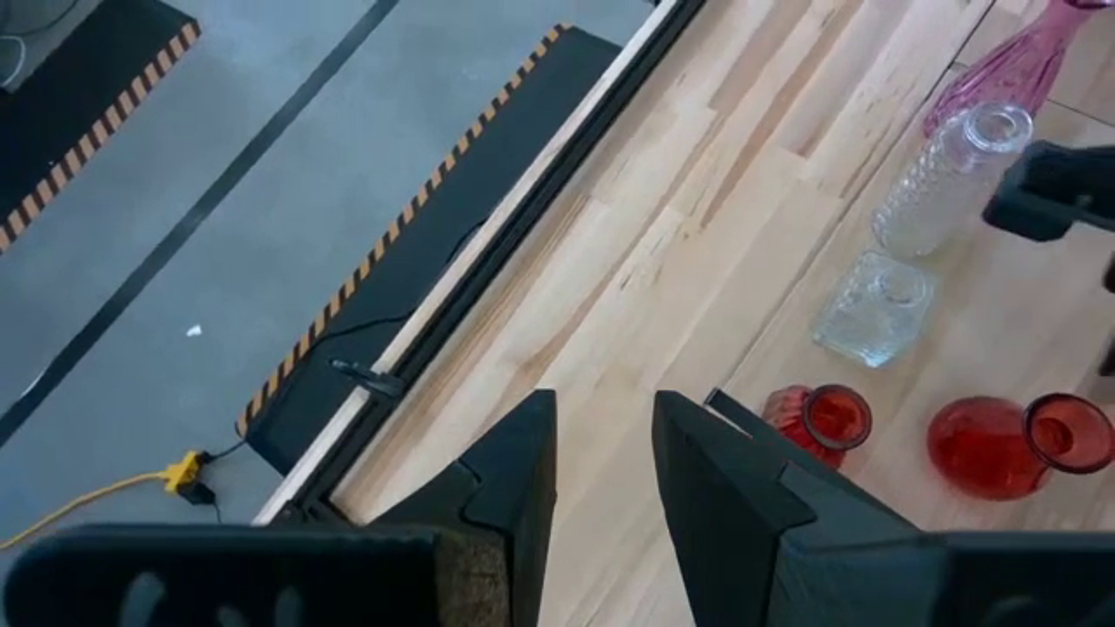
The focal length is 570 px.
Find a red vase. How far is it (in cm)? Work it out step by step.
Position in the image: (1000, 443)
Opposite edges: (1019, 406), (1023, 496)
Apparent span = sqrt((1023 - 1019)^2 + (496 - 406)^2) = 90 px
Real span: about 5.6 cm
Distance from the camera = focal length * real span / apparent span = 570 * 5.6 / 90 = 35.5 cm
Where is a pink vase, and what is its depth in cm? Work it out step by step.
Position in the image: (1013, 77)
Opposite edges: (999, 47), (1045, 102)
Apparent span = sqrt((1045 - 999)^2 + (102 - 47)^2) = 72 px
Real span: about 5.2 cm
Distance from the camera = focal length * real span / apparent span = 570 * 5.2 / 72 = 41.2 cm
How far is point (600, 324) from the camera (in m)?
0.52
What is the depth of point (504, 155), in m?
1.59
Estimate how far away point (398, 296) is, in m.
1.50
